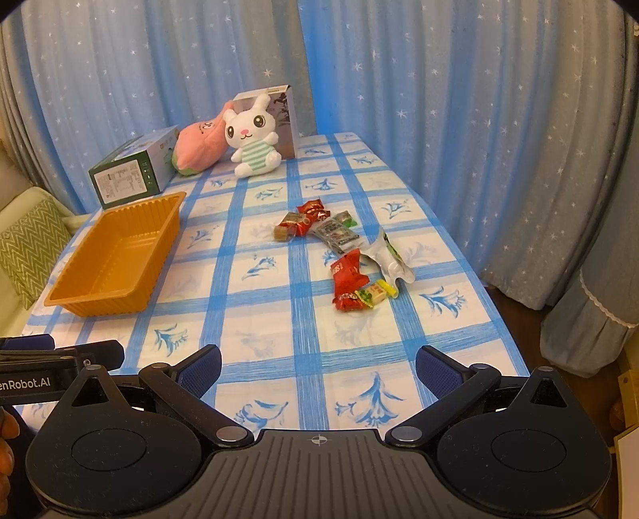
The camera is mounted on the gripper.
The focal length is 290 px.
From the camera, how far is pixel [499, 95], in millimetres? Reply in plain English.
Along the camera's viewing axis, pixel [499, 95] is 684 mm out.
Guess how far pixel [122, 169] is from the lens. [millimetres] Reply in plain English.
The camera sees pixel [122, 169] at a depth of 607 mm.
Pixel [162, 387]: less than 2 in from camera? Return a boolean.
False
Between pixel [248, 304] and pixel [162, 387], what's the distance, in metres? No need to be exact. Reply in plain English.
Pixel [248, 304] and pixel [162, 387] are 0.31 m apart.
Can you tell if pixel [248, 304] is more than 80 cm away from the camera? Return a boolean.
False
